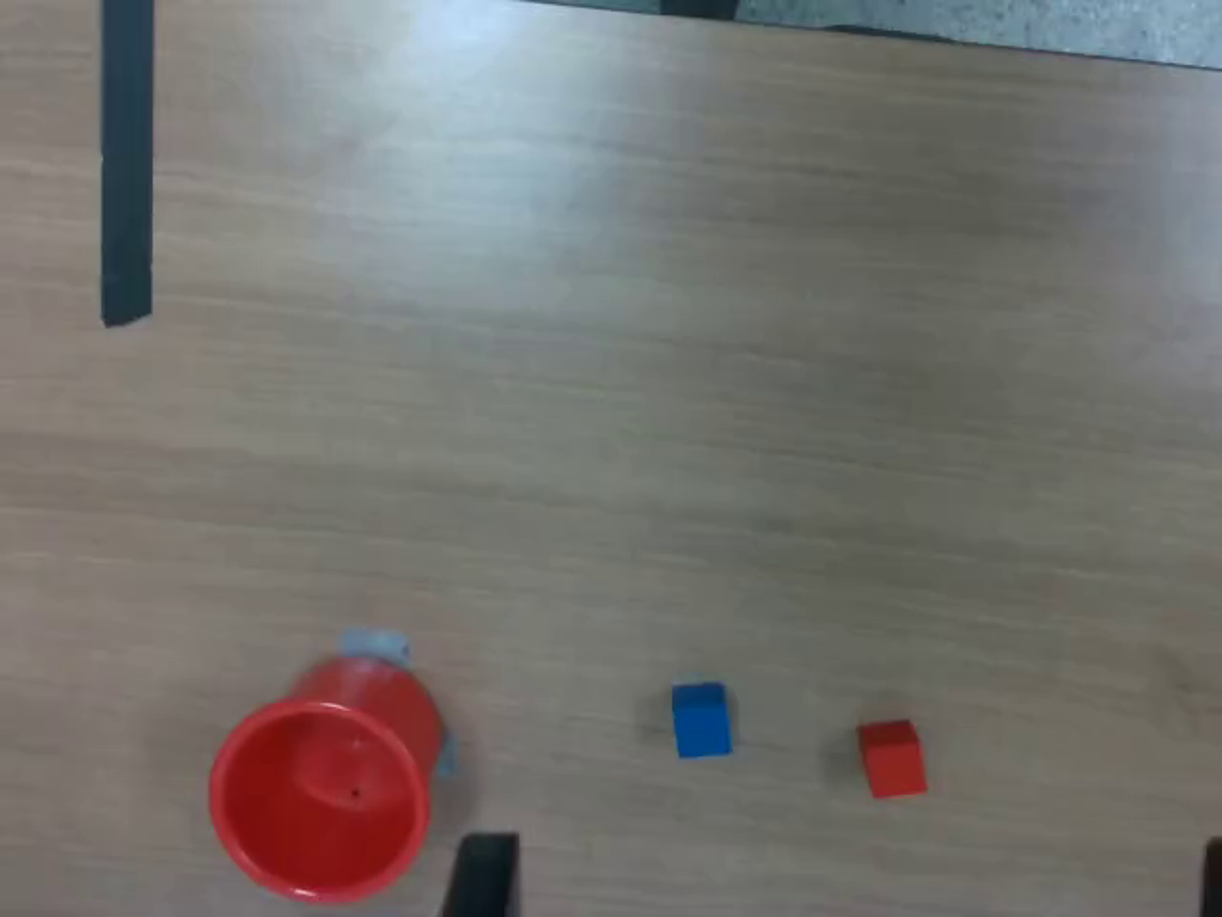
(1) Set the gripper width for the small red cube at pixel <892, 763>: how wide is it? Report lengths in centimeters.
Solution: About 2.6 cm.
(2) Does a 1 cm opening suffice to grasp the blue cube at pixel <701, 707> across its width? Return a boolean.
Solution: False
(3) how far away is the red cup at pixel <319, 778> from the blue cube at pixel <701, 707>
Report lengths in centimeters.
Solution: About 19.2 cm.
